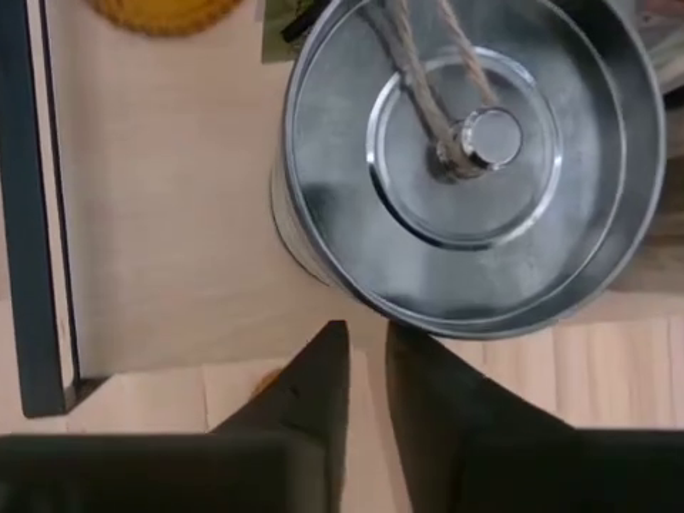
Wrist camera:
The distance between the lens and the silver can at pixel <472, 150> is nine centimetres.
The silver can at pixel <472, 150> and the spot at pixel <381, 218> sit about two centimetres from each other.
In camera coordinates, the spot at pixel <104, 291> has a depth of sixteen centimetres.
